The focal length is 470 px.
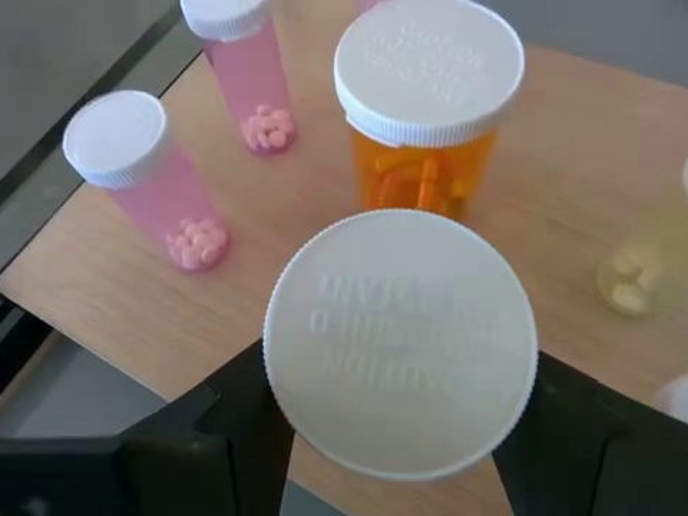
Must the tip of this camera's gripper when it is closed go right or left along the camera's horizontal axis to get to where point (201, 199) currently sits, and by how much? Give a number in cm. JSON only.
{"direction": "left", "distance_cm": 5.4}

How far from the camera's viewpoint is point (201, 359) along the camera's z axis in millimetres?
150

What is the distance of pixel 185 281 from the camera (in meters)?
0.16

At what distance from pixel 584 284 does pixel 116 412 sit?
185 mm

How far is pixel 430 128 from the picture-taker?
101mm

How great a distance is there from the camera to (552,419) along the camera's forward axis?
69 mm

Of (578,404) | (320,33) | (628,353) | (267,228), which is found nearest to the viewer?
(578,404)

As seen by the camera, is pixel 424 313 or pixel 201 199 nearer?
pixel 424 313

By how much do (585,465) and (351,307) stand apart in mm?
41

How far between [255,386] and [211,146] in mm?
137

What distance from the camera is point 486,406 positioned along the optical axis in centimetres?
7.3

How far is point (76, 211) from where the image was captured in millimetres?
180

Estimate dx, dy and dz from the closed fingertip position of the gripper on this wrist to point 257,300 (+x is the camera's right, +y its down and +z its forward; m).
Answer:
(-0.039, -0.006, 0.048)

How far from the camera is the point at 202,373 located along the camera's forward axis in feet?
0.48

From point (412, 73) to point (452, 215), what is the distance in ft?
0.19

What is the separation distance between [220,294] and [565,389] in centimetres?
11.7

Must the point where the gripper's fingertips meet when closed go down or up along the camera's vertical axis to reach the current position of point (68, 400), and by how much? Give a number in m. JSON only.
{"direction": "down", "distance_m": 0.040}

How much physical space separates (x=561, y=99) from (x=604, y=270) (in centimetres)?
7.7

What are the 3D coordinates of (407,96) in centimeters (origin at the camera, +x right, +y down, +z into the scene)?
(1.4, -3.7, 10.6)

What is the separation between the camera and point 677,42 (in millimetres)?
254

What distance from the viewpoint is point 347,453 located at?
0.234ft

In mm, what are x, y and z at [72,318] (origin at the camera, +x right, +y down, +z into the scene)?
(-94, 21, 160)

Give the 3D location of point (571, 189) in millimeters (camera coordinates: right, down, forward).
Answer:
(81, -24, 166)

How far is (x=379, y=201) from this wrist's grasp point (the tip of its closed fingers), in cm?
5.0

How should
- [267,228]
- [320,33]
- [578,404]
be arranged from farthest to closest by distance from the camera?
[320,33] → [267,228] → [578,404]

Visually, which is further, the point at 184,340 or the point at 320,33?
the point at 320,33
